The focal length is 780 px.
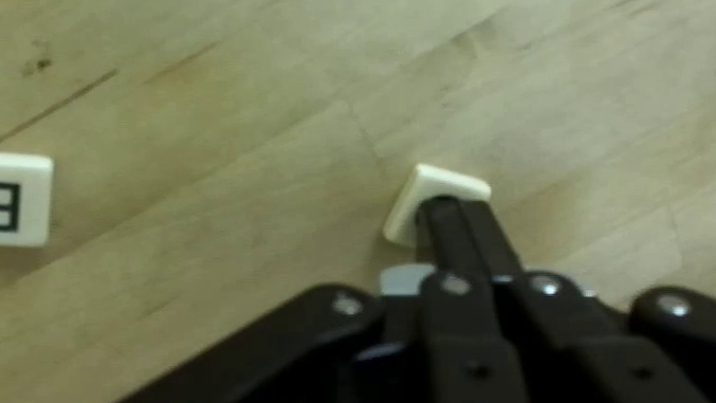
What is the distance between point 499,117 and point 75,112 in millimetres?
86

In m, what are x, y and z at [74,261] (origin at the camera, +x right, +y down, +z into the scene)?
(-0.059, 0.012, 0.157)

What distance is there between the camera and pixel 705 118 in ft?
0.600

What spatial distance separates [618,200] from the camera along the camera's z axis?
0.189m

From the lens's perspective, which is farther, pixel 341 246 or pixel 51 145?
pixel 341 246

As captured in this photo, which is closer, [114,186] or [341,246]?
[114,186]

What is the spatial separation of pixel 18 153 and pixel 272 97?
0.160ft

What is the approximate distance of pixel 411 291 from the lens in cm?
14.0

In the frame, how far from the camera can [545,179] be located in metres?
0.179

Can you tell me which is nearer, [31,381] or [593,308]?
[593,308]

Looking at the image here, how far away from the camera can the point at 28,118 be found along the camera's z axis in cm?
13.8

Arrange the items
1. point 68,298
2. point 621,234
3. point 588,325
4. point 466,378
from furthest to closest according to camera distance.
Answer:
1. point 621,234
2. point 68,298
3. point 588,325
4. point 466,378

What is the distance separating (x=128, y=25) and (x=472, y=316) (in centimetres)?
7.7

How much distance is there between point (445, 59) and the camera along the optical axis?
0.156 m

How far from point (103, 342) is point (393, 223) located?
7.0 centimetres

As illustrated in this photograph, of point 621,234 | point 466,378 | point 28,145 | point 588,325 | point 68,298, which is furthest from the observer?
point 621,234

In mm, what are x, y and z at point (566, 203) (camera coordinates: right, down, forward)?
(49, 0, 186)

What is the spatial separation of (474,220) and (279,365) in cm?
6.4

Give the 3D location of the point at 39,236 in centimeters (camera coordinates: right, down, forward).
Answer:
(-6.2, 0.7, 14.7)

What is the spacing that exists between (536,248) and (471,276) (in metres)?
0.062

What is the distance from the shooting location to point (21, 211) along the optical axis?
14.3 cm

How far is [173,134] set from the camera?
0.148 m

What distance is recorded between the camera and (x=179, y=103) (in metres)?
0.145
